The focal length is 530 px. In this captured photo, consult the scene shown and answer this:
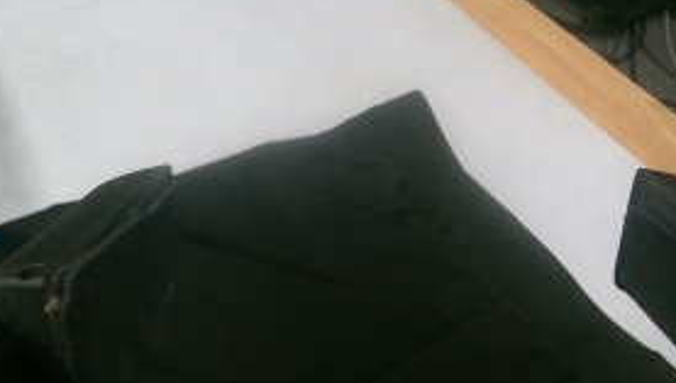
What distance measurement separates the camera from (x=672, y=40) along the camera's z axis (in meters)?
1.554

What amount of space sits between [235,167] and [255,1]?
176 millimetres

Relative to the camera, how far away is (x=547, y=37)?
0.460m

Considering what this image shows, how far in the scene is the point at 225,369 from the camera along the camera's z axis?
9.18 inches

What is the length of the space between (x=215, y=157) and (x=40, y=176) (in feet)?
0.313

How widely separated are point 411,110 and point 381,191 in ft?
0.188

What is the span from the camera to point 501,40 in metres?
0.451

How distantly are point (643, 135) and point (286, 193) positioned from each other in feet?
0.930

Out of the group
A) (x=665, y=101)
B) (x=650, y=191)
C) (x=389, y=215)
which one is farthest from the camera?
(x=665, y=101)

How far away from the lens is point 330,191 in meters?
0.297

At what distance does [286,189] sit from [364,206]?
1.74 inches

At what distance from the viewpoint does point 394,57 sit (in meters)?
0.389

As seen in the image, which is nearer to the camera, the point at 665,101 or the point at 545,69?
the point at 545,69

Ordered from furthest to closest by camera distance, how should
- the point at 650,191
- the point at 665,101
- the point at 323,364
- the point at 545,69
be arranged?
the point at 665,101
the point at 545,69
the point at 323,364
the point at 650,191

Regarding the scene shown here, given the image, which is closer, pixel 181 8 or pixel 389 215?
pixel 389 215

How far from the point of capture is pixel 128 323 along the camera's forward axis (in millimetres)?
76

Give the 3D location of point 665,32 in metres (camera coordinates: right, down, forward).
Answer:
(0.997, -0.483, 1.574)

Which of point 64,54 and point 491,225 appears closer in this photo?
point 491,225

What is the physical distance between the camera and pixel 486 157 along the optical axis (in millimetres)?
337

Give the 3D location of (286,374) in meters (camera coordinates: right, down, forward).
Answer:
(-0.022, 0.079, 0.234)

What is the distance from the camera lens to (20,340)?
0.205ft

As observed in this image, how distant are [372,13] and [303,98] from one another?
0.117m

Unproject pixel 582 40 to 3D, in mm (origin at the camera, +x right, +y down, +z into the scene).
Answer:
(706, -438, 1501)
